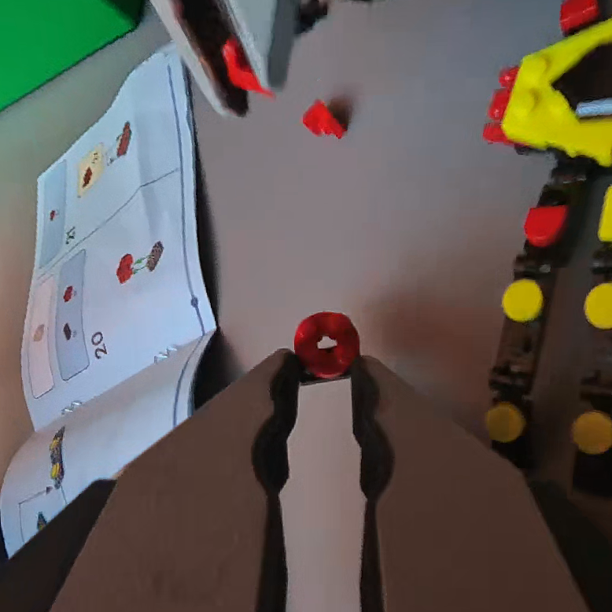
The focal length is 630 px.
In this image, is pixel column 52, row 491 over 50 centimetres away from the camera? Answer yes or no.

no

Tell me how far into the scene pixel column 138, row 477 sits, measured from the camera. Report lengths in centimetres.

9.3 centimetres

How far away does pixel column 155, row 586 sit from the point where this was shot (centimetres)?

7.4 centimetres

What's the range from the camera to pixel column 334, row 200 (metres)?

0.196 metres

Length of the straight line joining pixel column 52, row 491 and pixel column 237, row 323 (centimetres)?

8.6 centimetres

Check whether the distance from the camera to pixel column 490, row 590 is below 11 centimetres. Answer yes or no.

yes

